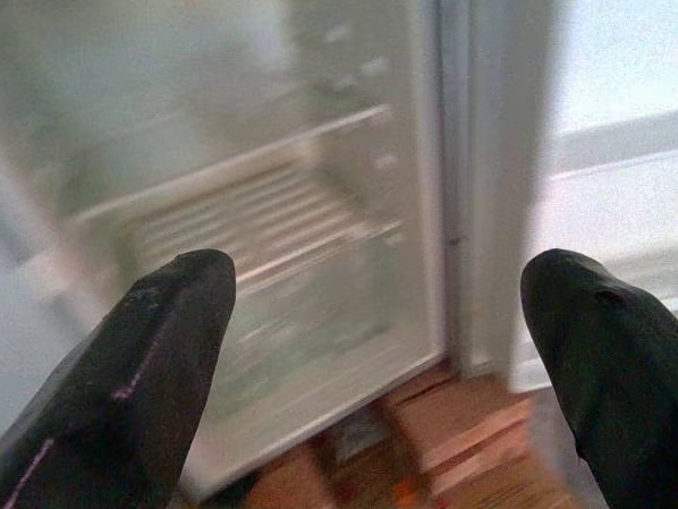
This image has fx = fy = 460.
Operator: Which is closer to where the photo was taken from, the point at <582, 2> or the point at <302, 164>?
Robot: The point at <582, 2>
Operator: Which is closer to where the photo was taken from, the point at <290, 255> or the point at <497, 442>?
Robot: The point at <290, 255>
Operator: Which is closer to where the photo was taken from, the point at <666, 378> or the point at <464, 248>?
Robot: The point at <666, 378>
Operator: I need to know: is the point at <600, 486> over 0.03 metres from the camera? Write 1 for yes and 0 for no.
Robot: 1
